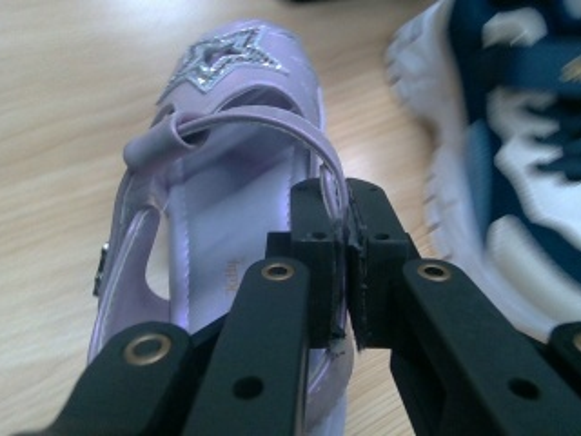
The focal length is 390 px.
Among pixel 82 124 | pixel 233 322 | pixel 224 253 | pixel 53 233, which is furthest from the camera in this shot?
pixel 82 124

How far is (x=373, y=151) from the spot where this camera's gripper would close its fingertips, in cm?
13.8

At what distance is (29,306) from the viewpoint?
16.6 centimetres

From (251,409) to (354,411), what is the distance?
138 mm

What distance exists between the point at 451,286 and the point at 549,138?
0.147 m

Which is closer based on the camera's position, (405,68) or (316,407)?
(316,407)

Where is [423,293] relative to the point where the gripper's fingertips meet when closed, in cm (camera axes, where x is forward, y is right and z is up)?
(-4.4, 0.8, -0.7)

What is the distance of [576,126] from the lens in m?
0.175

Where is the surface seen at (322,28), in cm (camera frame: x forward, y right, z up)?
(28.1, 2.3, 13.7)

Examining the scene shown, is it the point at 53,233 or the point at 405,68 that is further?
the point at 405,68

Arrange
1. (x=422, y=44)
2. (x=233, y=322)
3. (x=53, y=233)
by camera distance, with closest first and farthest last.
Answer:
(x=233, y=322), (x=53, y=233), (x=422, y=44)

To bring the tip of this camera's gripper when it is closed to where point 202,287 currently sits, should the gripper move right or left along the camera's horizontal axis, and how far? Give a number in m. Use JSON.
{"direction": "left", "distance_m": 0.043}

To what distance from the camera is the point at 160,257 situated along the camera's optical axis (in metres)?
0.182

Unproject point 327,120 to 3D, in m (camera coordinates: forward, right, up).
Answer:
(0.242, 0.023, 0.060)

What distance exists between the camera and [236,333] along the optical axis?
0.200 ft

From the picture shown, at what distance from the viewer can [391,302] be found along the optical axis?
8.1cm

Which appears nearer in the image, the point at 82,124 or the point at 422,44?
the point at 82,124

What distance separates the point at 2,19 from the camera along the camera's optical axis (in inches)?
9.15

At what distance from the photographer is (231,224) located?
13.1 centimetres

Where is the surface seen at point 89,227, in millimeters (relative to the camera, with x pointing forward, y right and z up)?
(185, -93, -5)

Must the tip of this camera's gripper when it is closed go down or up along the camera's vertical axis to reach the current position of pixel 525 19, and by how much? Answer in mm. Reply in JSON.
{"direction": "up", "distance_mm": 94}

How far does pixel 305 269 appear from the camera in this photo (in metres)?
0.076

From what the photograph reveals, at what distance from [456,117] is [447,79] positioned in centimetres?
2.3

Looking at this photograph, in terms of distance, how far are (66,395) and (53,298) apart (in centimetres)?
4.0

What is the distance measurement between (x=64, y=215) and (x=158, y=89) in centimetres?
9.0

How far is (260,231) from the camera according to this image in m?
0.129

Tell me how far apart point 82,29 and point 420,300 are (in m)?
0.261
